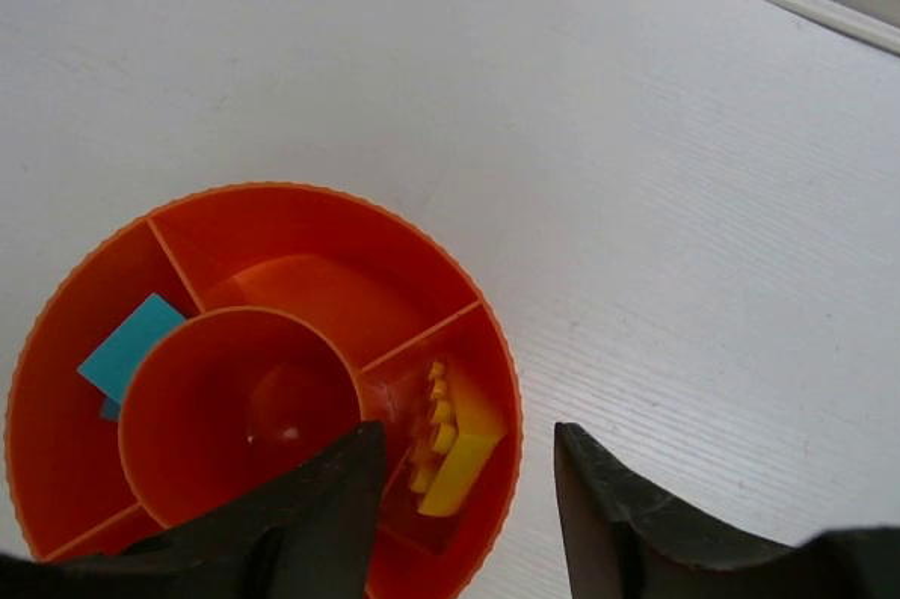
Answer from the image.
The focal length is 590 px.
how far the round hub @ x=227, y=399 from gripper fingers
The gap is 9.7 centimeters.
